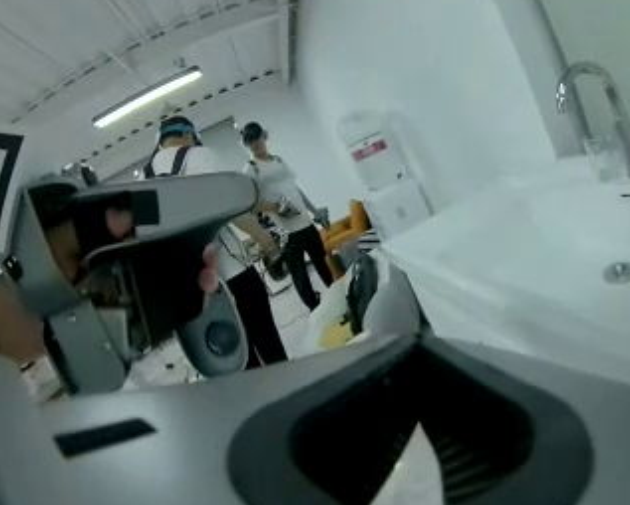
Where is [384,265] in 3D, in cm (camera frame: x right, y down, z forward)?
(37.9, 7.9, 168.0)

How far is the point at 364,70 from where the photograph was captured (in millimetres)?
1621

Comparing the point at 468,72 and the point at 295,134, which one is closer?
the point at 468,72

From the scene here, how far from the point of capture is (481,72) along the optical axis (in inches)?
28.09

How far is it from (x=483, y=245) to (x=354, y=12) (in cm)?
153.9

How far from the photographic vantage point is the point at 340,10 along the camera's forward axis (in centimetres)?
154.8

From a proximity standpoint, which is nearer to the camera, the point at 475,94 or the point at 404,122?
the point at 475,94

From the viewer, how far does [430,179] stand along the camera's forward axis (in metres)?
1.486

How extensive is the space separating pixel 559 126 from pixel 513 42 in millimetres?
271

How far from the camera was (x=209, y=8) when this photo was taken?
234.9cm

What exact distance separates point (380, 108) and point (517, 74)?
3.816ft

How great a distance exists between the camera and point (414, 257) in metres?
0.656

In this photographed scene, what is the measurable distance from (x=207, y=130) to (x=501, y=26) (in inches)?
167.68

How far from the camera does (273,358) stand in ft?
5.814

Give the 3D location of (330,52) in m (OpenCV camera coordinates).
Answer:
(0.031, -1.545, 2.089)

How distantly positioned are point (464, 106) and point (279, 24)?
274.1 cm

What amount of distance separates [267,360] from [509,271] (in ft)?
4.864

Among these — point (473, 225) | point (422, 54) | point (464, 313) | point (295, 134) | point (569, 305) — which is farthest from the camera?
point (295, 134)

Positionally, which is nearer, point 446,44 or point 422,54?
point 446,44

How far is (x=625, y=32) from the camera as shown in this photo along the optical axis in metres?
0.316

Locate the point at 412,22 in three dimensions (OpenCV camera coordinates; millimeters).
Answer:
(323, -901, 928)

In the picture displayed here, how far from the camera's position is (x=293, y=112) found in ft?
13.659

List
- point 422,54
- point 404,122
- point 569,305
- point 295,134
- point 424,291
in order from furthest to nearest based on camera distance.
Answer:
point 295,134 → point 404,122 → point 422,54 → point 424,291 → point 569,305
